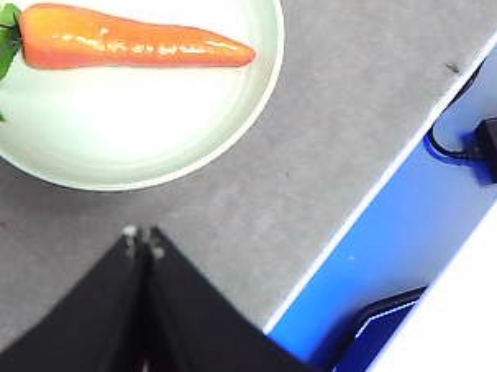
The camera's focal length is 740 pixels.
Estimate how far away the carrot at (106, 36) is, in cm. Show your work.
Actual size ~ 12.3 cm
Opposite edges: (22, 36), (225, 36)
Size in the image = 225 - 22 = 203 px
Depth = focal length * actual size / size in the image = 740 * 12.3 / 203 = 44.8 cm
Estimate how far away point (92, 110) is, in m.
0.450
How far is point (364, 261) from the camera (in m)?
1.266
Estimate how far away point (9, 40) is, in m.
0.458
